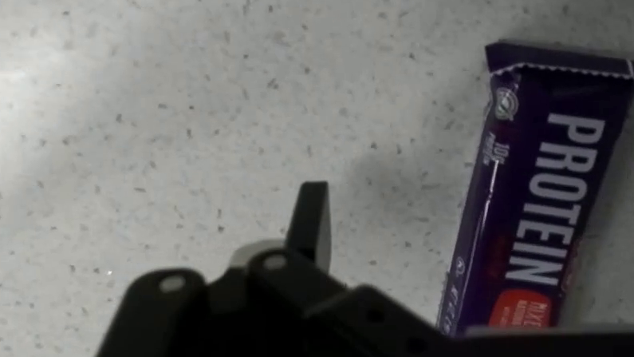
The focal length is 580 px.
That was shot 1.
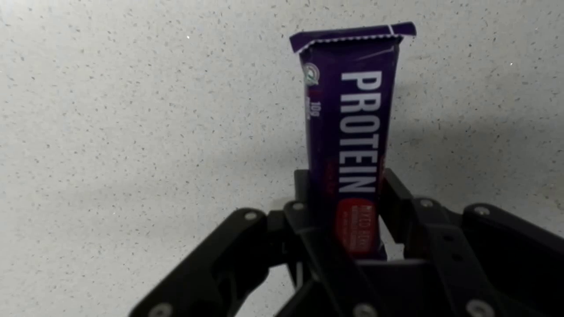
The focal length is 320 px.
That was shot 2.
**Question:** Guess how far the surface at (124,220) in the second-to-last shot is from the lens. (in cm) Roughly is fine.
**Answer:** Its depth is about 22 centimetres.

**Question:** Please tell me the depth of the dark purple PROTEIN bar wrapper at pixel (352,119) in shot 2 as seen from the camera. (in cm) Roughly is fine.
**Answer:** I'd say 13 centimetres.

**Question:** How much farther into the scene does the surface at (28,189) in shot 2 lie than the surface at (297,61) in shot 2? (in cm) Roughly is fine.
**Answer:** Something like 5 centimetres.

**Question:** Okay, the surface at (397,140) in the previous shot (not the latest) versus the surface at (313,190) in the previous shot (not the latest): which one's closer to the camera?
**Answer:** The surface at (313,190) in the previous shot (not the latest) is nearer the lens.

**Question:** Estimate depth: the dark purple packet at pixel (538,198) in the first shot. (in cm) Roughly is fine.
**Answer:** 17 centimetres from the camera.

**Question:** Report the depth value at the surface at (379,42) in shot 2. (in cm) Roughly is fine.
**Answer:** About 12 centimetres from the camera.

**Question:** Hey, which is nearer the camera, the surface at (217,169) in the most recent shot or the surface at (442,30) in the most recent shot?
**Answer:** The surface at (442,30) in the most recent shot is nearer the lens.

